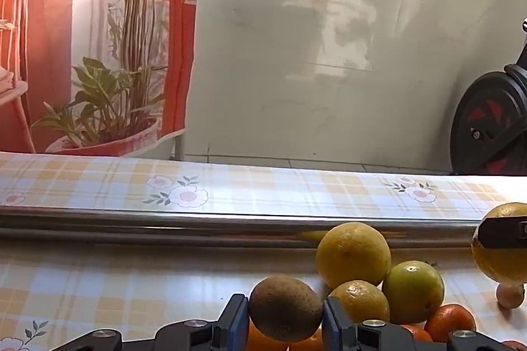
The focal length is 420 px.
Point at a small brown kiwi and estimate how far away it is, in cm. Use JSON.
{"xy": [285, 308], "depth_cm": 14.2}
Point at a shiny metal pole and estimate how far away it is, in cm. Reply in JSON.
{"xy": [6, 223], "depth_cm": 29.1}
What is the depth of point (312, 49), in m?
1.347
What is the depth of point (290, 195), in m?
0.434
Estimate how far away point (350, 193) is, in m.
0.460
